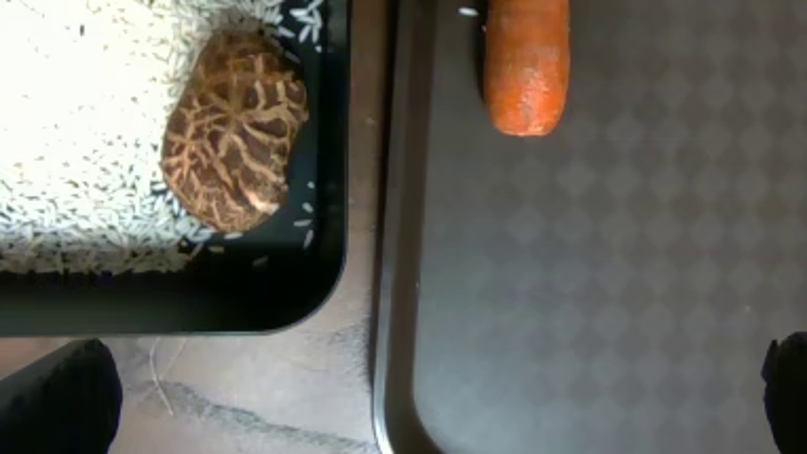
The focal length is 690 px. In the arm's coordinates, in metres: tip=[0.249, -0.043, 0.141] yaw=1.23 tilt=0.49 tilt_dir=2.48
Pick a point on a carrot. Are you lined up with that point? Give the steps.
Carrot: at (531, 9)
Spot straight below the gripper: (371, 227)
Offset right in the image ~ 0.049 m
Offset up in the image ~ 0.074 m
Image right, in the arm's axes = (cos(yaw), sin(yaw)) = (cos(1.23), sin(1.23)) = (0.334, 0.942)
Image up, in the arm's axes = (-sin(yaw), cos(yaw)) = (-0.942, 0.334)
Move = offset right * image right + offset up * image up = 0.049 * (0.334, 0.942) + 0.074 * (-0.942, 0.334) = (-0.053, 0.071) m
New position = tip + move = (0.249, -0.043) + (-0.053, 0.071) = (0.196, 0.028) m
Length of the move = sqrt((-0.053)**2 + 0.071**2) = 0.089 m
Lined up (within 0.02 m)? 0.089 >= 0.02, so no
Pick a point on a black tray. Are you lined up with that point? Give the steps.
Black tray: at (784, 180)
Spot straight below the gripper: (371, 227)
Offset right in the image ~ 0.161 m
Offset up in the image ~ 0.017 m
Image right, in the arm's axes = (cos(yaw), sin(yaw)) = (cos(1.23), sin(1.23)) = (0.334, 0.942)
Image up, in the arm's axes = (-sin(yaw), cos(yaw)) = (-0.942, 0.334)
Move = offset right * image right + offset up * image up = 0.161 * (0.334, 0.942) + 0.017 * (-0.942, 0.334) = (0.038, 0.157) m
New position = tip + move = (0.249, -0.043) + (0.038, 0.157) = (0.287, 0.114) m
Length of the move = sqrt(0.038**2 + 0.157**2) = 0.162 m
Lined up (within 0.02 m)? 0.162 >= 0.02, so no
